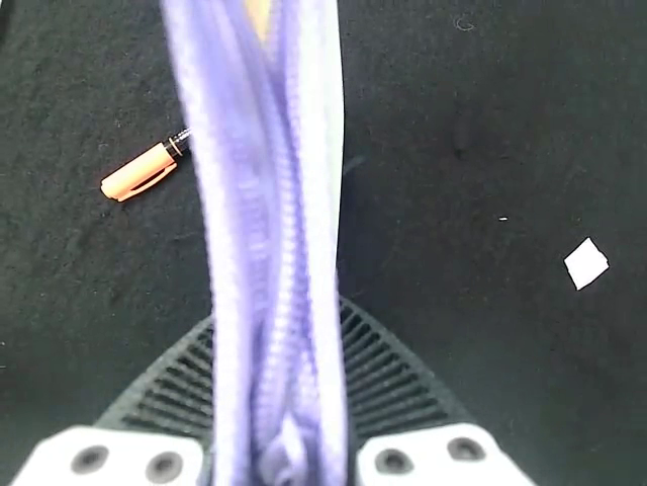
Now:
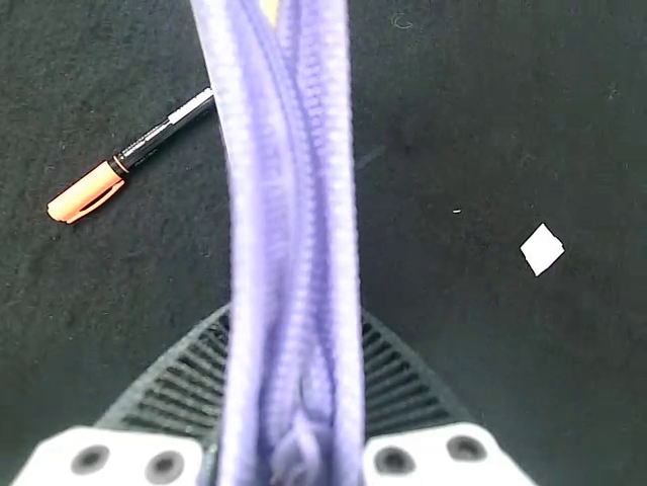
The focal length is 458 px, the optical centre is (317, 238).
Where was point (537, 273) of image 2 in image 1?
[579, 287]
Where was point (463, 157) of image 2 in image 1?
[514, 165]
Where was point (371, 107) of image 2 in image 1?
[425, 108]
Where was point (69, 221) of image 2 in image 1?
[120, 199]
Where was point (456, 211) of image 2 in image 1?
[502, 218]
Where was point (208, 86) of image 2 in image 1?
hidden
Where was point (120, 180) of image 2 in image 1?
[173, 163]
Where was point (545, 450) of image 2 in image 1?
[570, 463]
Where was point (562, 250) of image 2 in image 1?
[607, 266]
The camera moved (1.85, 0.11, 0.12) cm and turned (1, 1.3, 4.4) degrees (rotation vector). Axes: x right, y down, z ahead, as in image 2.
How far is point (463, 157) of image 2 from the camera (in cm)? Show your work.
Match in image 1: (514, 165)
Lens distortion: small
Corrected for the turn = (514, 165) rotated by (-1, -1.3, -4.4) degrees = (495, 160)
Shift in x = 495 − 463 = 32 px
Pixels from centre = 495 − 317 = 178 px
Depth = (focal length × move right − pixels from centre × move ahead) / shift = (458 × 1.85 − 178 × 0.12) / 32 = (847.3 − 21.36) / 32 = 825.94 / 32 = 25.8 cm
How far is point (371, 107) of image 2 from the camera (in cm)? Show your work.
Match in image 1: (425, 108)
Lens distortion: small
Corrected for the turn = (425, 108) rotated by (-1, -1.3, -4.4) degrees = (404, 110)
Shift in x = 404 − 371 = 33 px
Pixels from centre = 404 − 317 = 87 px
Depth = (focal length × move right − pixels from centre × move ahead) / shift = (458 × 1.85 − 87 × 0.12) / 33 = (847.3 − 10.44) / 33 = 836.86 / 33 = 25.4 cm
